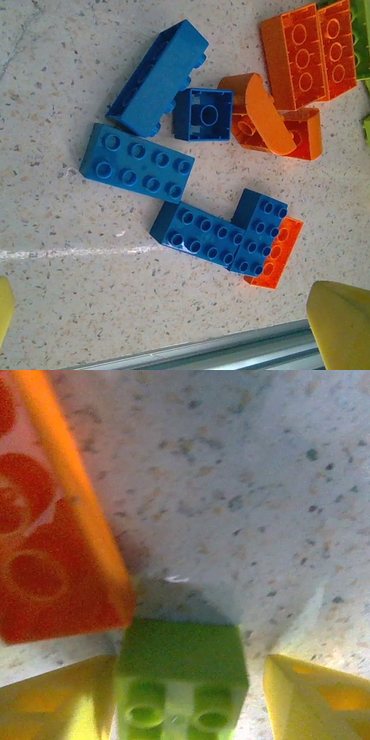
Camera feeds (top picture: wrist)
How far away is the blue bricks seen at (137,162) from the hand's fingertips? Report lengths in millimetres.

97

